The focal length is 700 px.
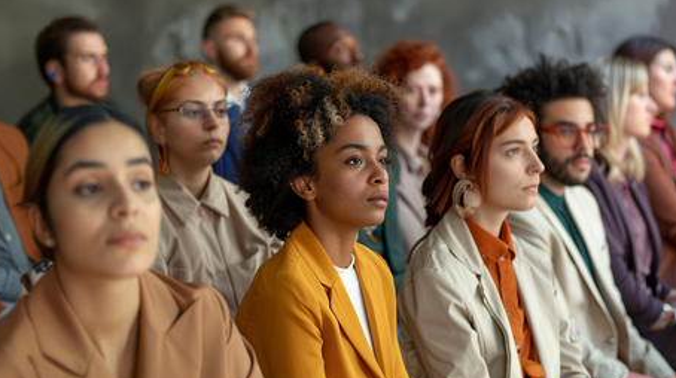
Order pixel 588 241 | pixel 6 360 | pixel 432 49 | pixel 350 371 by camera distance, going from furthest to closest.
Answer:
pixel 432 49
pixel 588 241
pixel 350 371
pixel 6 360

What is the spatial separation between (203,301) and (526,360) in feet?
3.81

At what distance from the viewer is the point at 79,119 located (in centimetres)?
127

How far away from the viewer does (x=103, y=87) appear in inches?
147

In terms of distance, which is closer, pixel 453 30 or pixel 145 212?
pixel 145 212

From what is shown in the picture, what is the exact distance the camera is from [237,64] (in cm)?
418

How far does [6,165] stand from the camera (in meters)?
3.10

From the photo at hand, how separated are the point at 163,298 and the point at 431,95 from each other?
108 inches

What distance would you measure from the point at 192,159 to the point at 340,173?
3.17 ft

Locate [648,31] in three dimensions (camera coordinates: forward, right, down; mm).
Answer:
(5935, 2666, -1350)

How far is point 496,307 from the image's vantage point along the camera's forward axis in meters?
2.07

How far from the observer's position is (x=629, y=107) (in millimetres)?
3699

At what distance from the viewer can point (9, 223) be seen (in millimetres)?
2994

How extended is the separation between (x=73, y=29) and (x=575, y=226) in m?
2.70

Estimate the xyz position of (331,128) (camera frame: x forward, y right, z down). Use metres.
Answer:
(1.84, -0.02, -0.16)

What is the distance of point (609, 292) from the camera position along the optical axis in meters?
2.79

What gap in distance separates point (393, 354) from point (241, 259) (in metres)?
0.98

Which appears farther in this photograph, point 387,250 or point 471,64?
point 471,64

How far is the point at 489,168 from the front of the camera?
2.20 metres

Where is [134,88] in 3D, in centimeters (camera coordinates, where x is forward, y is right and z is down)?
(517, -147, -73)

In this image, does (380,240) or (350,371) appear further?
(380,240)

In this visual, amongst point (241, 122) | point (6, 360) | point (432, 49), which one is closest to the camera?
point (6, 360)

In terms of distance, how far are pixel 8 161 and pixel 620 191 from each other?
2.91 meters
